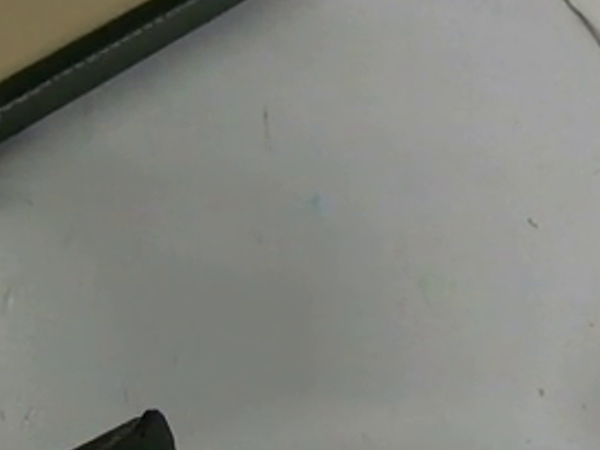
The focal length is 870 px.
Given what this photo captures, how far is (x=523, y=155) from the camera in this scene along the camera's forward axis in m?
0.385

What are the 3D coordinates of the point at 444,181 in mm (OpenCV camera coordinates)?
(61, -18, 367)

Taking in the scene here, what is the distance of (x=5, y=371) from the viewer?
0.962ft

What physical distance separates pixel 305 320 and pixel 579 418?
0.454ft

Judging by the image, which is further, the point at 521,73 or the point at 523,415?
the point at 521,73

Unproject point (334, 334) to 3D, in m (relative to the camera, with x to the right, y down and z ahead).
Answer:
(0.013, 0.042, 0.336)

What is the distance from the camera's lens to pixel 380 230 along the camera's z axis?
0.352 metres

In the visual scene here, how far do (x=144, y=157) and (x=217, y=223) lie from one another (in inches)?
1.33

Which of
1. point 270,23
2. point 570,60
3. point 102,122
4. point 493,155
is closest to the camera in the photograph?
point 102,122

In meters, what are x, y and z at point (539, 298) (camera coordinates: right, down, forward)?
(0.106, 0.032, 0.375)

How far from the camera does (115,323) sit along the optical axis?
0.308 meters

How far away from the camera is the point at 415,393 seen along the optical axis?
1.128 feet

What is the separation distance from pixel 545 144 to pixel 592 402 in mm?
120

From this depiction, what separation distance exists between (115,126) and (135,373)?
8.6 centimetres

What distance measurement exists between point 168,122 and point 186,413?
0.104 meters

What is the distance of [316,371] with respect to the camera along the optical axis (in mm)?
331

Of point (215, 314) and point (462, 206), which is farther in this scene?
point (462, 206)

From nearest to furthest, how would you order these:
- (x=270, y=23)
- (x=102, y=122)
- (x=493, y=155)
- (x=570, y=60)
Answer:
(x=102, y=122)
(x=270, y=23)
(x=493, y=155)
(x=570, y=60)

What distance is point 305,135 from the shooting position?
347 mm

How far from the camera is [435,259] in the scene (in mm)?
359

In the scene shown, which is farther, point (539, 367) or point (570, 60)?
point (570, 60)

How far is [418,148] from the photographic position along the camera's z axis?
1.198ft

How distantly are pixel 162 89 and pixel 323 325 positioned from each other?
0.103m
